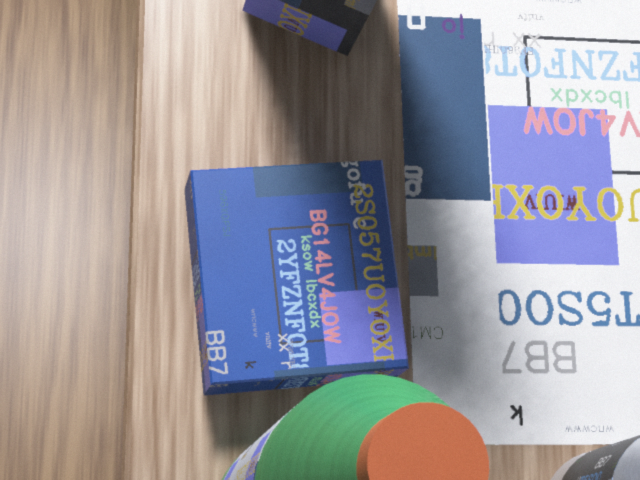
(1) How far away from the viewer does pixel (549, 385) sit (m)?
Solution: around 0.566 m
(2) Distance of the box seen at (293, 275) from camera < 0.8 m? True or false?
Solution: true
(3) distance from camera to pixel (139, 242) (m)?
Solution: around 0.552 m
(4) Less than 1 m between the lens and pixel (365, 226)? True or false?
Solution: true
